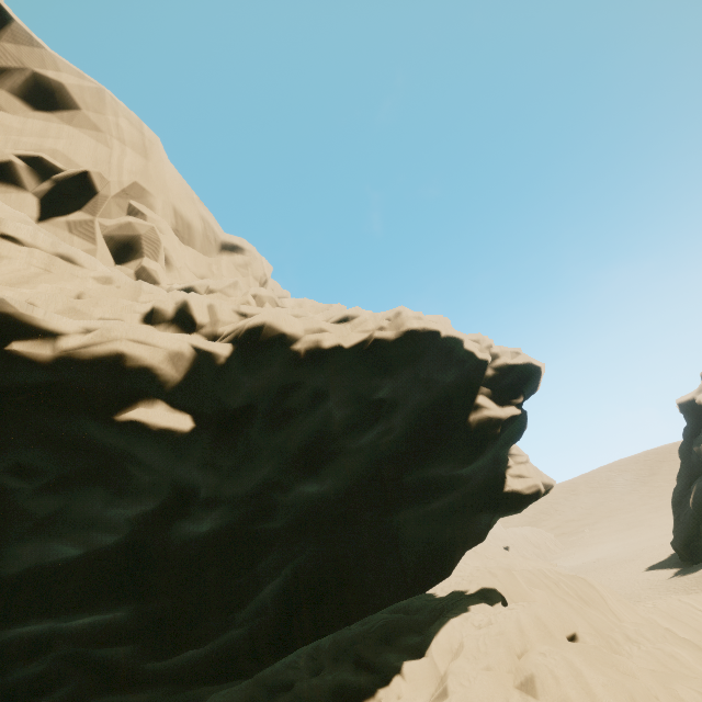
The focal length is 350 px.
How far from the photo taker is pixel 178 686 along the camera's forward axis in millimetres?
8344

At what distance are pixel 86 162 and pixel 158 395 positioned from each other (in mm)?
18551

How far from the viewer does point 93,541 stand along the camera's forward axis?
7375 millimetres

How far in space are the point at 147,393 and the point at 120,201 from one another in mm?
17483

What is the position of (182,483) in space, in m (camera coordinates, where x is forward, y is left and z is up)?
(7.54, 3.61, -2.84)

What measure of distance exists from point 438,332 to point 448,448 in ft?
12.9

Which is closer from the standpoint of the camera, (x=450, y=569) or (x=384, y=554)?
(x=384, y=554)

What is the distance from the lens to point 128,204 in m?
19.4

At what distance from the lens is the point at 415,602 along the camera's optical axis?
15.0m

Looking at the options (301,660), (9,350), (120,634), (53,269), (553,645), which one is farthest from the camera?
(301,660)

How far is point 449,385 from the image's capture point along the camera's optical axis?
37.0ft

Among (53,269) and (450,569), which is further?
(450,569)

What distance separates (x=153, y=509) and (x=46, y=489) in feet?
6.72

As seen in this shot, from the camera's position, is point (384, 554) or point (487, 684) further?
point (384, 554)

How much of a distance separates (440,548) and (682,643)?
356 inches

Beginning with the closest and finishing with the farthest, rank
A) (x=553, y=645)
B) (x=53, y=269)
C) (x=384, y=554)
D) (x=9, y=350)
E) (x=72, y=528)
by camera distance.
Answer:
(x=9, y=350) < (x=72, y=528) < (x=553, y=645) < (x=53, y=269) < (x=384, y=554)

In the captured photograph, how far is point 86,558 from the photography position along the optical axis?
7270mm

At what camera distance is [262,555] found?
888 cm

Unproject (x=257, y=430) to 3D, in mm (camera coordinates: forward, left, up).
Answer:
(8477, 2265, -1920)

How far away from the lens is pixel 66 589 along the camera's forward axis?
6641 mm

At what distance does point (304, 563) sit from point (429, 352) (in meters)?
7.28

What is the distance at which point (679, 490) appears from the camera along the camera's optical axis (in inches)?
1624

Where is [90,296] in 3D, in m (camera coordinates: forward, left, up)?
(8.72, 6.47, 1.35)
